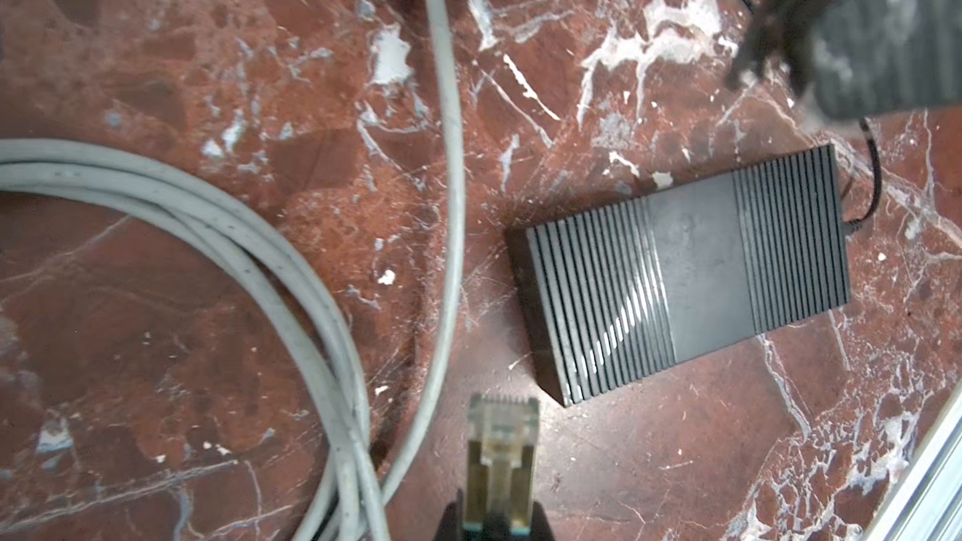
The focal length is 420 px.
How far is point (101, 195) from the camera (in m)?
0.133
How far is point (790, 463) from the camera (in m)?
0.218
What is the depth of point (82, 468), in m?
0.147
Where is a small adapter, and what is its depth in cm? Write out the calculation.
Location: (681, 270)
Edge pixels: (665, 190), (709, 351)
Span in pixels = sqrt((709 - 665)**2 + (351 - 190)**2) = 167 px
True span ~ 6.4 cm
Depth = focal length * true span / span in pixels = 420 * 6.4 / 167 = 16.1 cm
